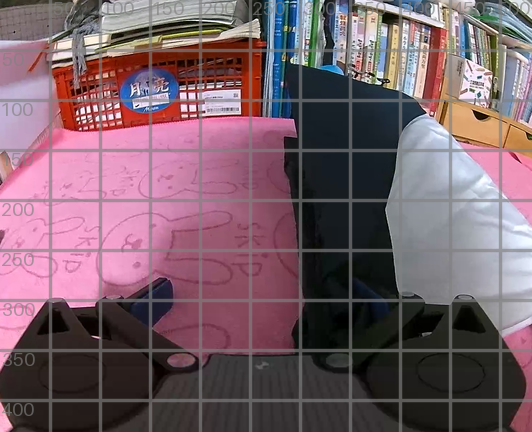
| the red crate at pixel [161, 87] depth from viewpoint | 0.365 metres |
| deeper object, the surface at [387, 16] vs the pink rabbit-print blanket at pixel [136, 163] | The surface at [387, 16] |
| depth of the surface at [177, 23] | 0.270 metres |
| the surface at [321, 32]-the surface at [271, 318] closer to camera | The surface at [271, 318] |
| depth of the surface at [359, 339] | 0.066 metres |
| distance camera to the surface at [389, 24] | 0.368 metres |
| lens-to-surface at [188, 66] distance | 0.349 metres |
